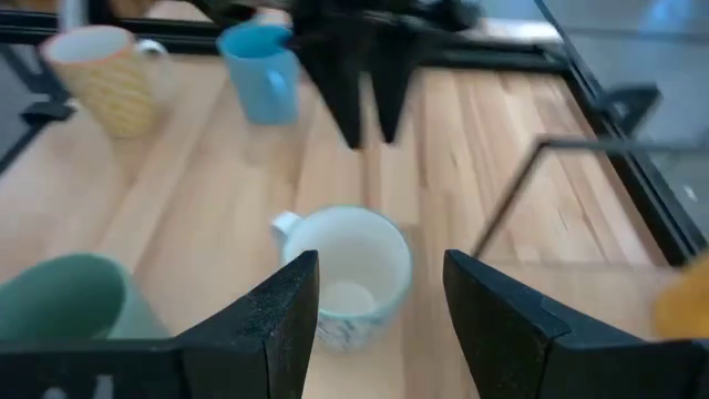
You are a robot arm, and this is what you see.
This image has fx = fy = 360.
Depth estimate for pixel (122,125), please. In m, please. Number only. 0.429
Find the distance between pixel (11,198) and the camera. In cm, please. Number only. 37.8
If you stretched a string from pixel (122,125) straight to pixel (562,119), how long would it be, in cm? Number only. 58.4
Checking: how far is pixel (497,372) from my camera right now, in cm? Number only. 7.5
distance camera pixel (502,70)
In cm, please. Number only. 57.4
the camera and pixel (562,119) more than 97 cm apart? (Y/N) N
